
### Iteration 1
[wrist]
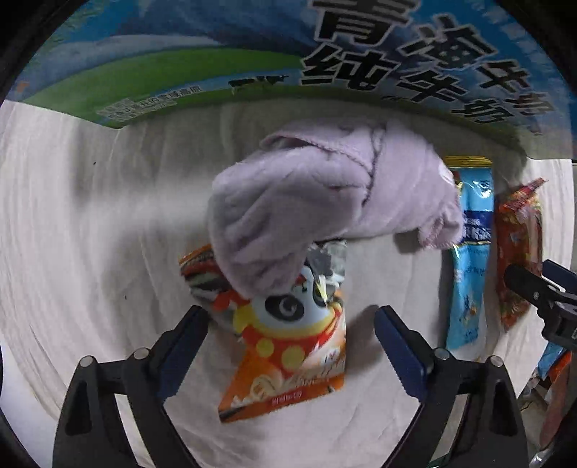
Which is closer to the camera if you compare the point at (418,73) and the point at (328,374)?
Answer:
The point at (418,73)

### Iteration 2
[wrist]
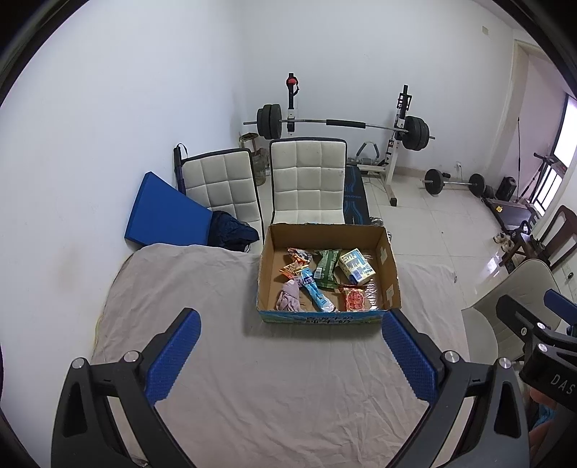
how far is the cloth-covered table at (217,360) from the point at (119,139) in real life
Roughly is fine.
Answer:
0.80 m
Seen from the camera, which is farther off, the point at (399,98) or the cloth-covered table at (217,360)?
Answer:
The point at (399,98)
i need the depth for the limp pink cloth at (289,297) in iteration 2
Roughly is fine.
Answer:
0.53 m
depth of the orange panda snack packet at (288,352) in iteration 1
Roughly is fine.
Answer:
0.09 m
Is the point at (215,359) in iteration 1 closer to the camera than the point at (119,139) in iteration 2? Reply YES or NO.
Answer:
YES
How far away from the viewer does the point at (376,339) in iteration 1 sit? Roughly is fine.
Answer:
0.10 m
